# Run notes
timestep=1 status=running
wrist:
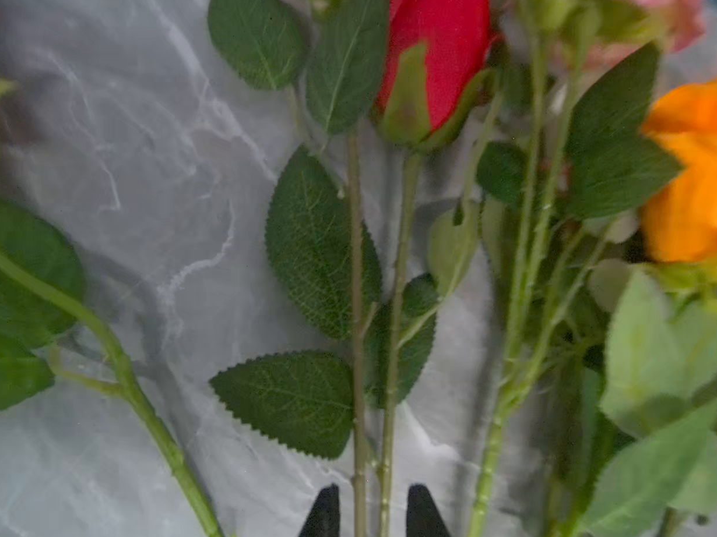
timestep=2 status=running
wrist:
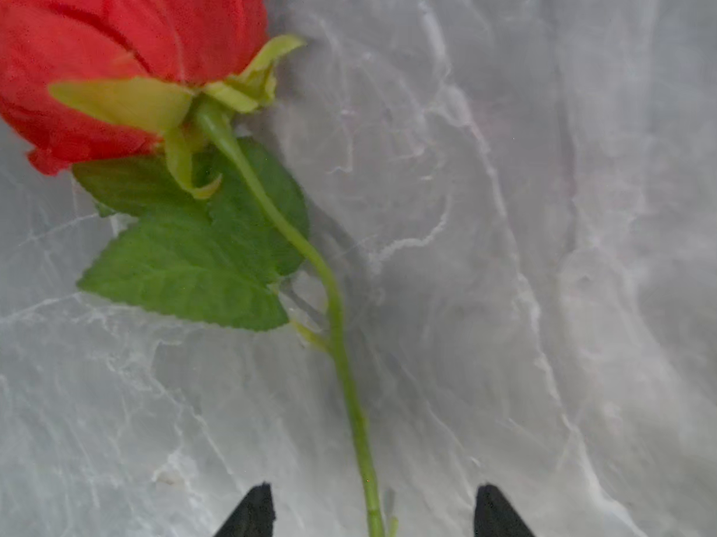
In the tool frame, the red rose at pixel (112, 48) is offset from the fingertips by 0.06 meters left, 0.09 meters up and 0.05 meters forward.
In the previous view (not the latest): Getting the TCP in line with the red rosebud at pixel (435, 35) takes 0.02 meters right and 0.10 meters up.
